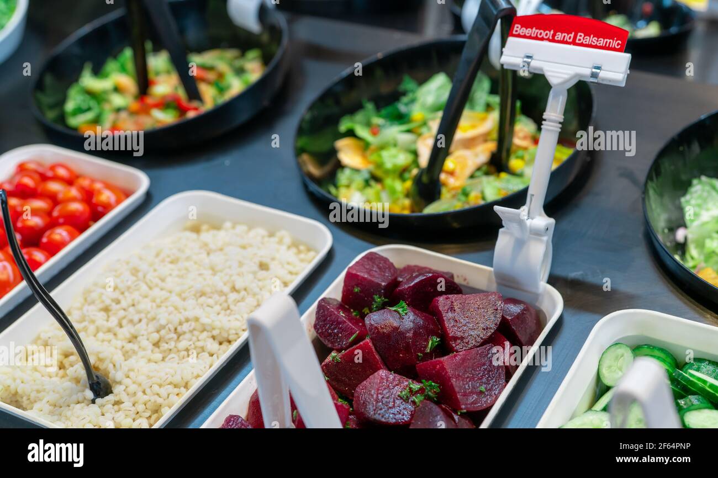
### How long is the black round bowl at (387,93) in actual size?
21.6cm.

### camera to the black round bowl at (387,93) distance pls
80.8cm.

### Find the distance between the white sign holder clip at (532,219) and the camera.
57.4cm.

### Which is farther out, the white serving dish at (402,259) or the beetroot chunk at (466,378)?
The white serving dish.

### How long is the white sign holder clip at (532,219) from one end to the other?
14.1cm.

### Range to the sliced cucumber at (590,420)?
51.8cm.

